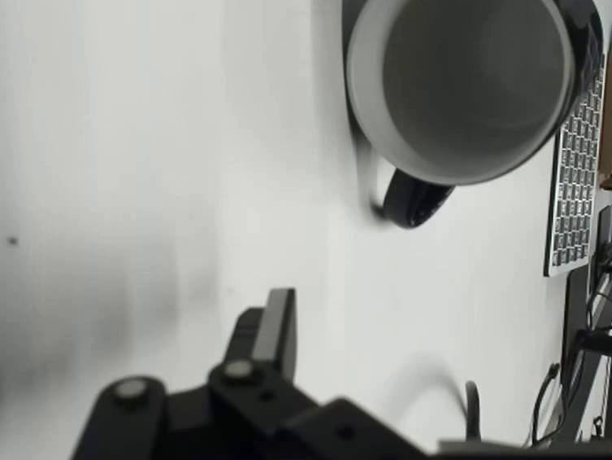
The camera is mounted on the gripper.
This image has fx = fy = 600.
1. What's the distance to the loop handle at (417,200) from the camera position?
(a) 1254 millimetres
(b) 121 millimetres
(c) 575 millimetres
(d) 263 millimetres
d
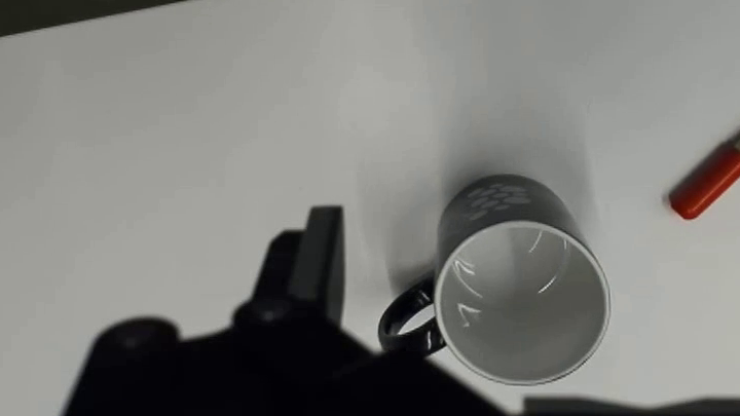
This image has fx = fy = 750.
2. What's the distance to the cup at (523,315) from the camera position?
(a) 731 millimetres
(b) 452 millimetres
b
